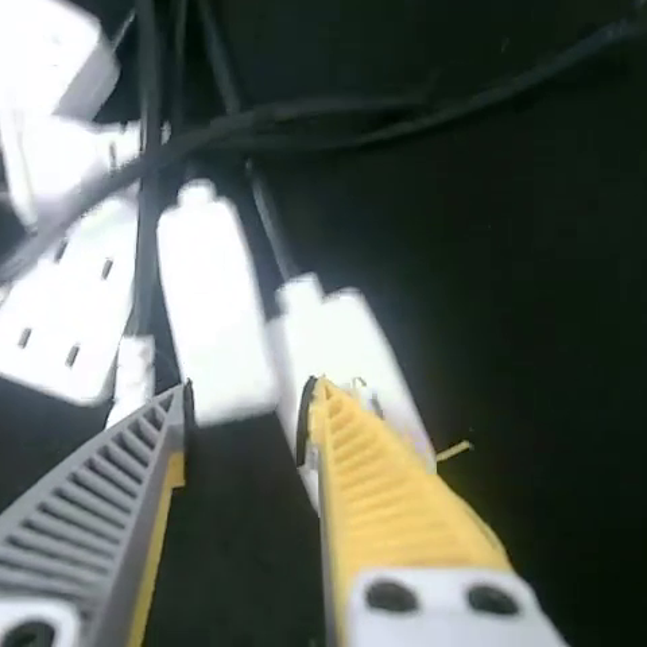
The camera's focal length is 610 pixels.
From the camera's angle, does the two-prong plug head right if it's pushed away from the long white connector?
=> No
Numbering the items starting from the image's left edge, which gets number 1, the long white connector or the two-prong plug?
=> The two-prong plug
